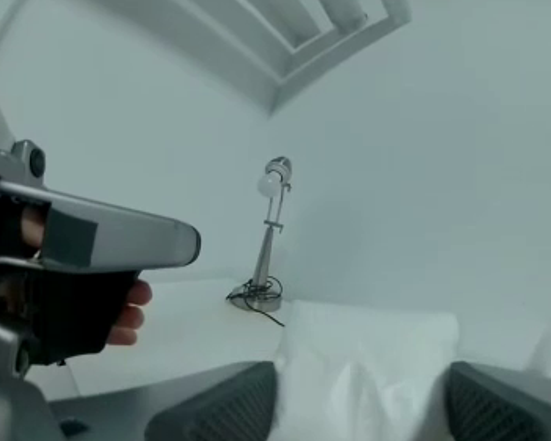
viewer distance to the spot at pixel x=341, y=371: 8.1 cm.
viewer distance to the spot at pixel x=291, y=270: 79.1 cm.
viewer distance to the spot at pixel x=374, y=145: 66.4 cm.
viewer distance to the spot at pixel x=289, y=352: 9.5 cm.
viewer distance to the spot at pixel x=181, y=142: 74.6 cm.
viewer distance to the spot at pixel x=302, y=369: 8.8 cm.
